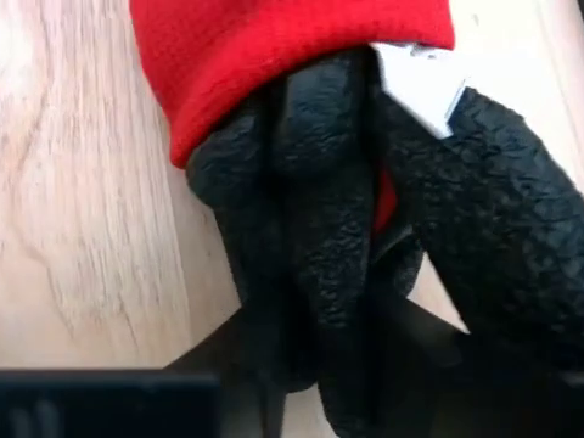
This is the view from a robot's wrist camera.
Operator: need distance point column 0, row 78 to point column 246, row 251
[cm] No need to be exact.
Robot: Roughly 8 cm in a straight line.
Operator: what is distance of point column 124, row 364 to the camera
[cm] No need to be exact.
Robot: About 10 cm from the camera.
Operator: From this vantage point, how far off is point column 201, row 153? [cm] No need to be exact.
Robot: It's 8 cm away.
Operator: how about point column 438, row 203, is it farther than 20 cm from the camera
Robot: No
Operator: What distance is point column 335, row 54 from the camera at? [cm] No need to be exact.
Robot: Its depth is about 7 cm.
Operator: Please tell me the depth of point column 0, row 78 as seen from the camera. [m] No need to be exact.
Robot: I'd estimate 0.10 m.
